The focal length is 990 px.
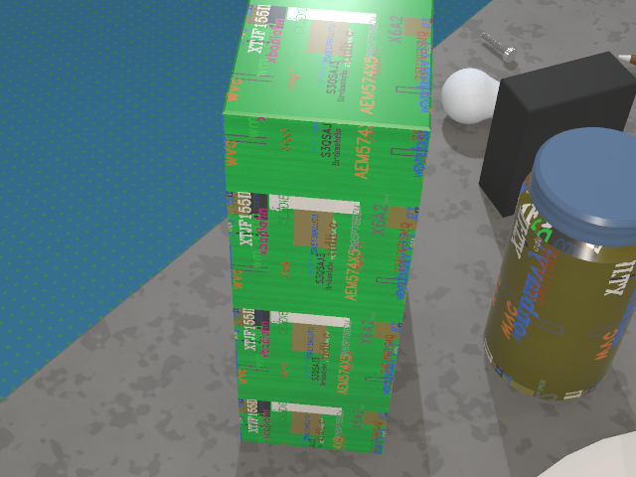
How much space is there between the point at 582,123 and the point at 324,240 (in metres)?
0.225

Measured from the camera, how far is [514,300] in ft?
1.411

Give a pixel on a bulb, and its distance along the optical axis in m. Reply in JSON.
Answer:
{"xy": [469, 95], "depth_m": 0.571}

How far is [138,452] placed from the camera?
17.39 inches

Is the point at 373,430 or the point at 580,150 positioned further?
the point at 373,430

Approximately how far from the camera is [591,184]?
0.387 metres

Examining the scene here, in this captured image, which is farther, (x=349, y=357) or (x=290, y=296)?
(x=349, y=357)

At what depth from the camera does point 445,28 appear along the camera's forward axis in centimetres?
181.6

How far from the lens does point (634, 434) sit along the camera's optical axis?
0.437 meters

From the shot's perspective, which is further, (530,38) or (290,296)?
(530,38)

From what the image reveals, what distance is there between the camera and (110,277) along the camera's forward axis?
1401 millimetres

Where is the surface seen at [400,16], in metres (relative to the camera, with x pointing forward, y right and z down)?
(0.337, 0.028, -0.075)

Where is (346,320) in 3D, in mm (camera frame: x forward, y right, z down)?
(373, 11, 31)

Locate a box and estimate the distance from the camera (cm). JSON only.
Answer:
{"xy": [324, 211], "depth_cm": 33.0}

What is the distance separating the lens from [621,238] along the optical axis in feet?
1.243

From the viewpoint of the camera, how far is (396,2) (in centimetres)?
34.2

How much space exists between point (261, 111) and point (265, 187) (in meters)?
0.031

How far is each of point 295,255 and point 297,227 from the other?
0.049 feet

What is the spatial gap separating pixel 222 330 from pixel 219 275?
35mm
